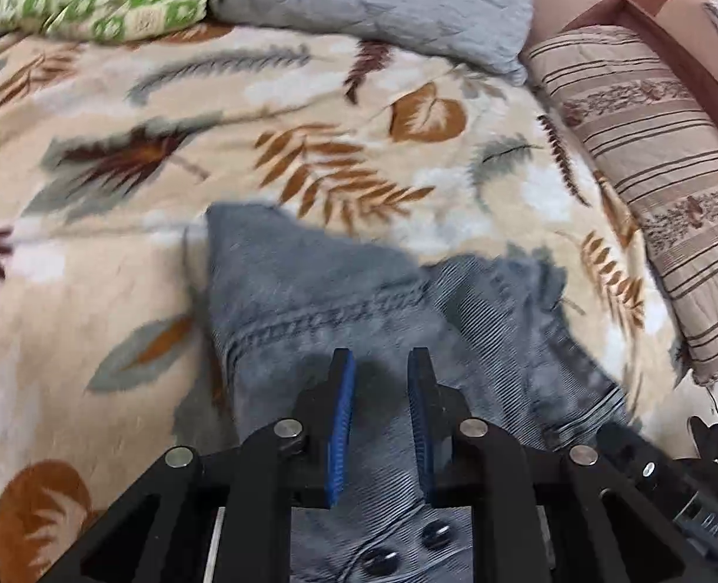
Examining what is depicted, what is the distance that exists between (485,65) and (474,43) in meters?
0.058

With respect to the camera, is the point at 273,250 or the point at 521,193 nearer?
the point at 273,250

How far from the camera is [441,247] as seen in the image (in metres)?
0.286

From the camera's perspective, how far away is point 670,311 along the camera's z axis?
386 mm

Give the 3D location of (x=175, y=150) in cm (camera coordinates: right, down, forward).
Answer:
(-14.8, -10.8, 24.7)

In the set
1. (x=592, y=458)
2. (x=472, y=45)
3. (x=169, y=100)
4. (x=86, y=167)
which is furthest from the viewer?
(x=472, y=45)

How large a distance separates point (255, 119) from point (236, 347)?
234 millimetres

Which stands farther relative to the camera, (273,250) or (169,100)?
(169,100)

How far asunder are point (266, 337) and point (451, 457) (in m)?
0.094

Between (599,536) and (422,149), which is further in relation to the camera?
(422,149)

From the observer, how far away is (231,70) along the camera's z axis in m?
0.320

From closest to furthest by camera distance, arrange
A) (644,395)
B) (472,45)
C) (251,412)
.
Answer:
(251,412) < (644,395) < (472,45)

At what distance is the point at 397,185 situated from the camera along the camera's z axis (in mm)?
314

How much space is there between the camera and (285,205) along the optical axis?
0.257 metres

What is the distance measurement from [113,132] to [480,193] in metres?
0.355

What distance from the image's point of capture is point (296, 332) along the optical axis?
14.9 cm

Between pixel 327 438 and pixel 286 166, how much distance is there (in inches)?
9.69

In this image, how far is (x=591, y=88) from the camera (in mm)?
496

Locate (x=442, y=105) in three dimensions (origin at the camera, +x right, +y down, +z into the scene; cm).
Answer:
(10.9, -24.5, 42.7)

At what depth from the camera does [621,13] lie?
20.05 inches

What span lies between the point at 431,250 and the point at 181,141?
0.223 meters

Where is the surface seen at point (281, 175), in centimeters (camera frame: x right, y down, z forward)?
(-6.2, -9.0, 27.2)

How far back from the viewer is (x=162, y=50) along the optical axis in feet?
0.991
